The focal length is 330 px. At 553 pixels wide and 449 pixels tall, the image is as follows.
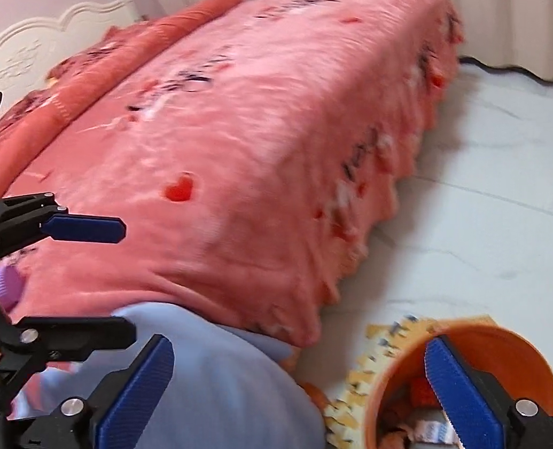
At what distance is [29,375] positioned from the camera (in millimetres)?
93

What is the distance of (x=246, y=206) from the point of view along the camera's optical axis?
0.397 metres

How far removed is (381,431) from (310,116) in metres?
0.514

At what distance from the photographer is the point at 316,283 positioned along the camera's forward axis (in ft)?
1.899

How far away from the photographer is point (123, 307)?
1.010ft

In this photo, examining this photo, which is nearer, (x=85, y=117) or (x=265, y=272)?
(x=265, y=272)

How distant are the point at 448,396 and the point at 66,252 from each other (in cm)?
44.0

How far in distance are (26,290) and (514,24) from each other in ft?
6.128

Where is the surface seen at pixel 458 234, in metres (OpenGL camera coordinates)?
(0.480, -0.019, -0.783)

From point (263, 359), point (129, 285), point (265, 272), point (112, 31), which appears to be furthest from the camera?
point (112, 31)

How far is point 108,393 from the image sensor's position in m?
0.076

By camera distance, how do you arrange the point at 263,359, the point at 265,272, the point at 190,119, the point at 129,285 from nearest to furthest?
1. the point at 129,285
2. the point at 263,359
3. the point at 265,272
4. the point at 190,119

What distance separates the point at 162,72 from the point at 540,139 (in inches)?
51.60

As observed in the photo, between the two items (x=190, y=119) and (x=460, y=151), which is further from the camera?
(x=460, y=151)

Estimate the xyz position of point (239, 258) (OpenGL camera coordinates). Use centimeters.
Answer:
(-4.5, -4.0, -39.5)

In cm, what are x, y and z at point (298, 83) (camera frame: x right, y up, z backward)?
(3.2, 22.4, -48.7)

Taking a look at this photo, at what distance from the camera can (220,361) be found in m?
0.269

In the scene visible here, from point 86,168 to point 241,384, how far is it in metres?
0.509

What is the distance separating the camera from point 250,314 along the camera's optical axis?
1.431ft

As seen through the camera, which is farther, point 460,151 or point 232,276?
point 460,151

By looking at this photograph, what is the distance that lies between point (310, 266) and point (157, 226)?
0.881 feet

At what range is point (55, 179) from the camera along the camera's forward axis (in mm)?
619

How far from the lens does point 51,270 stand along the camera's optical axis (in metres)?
0.358
